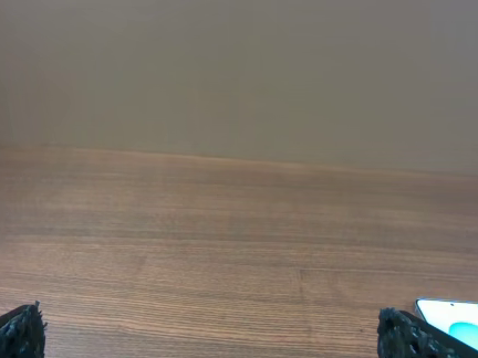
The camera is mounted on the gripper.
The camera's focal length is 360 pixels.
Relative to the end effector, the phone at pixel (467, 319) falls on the right.
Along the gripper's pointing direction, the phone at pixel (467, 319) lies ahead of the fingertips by 17.3 cm.
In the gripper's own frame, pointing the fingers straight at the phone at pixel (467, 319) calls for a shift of 22.7 cm right and 16.9 cm down.
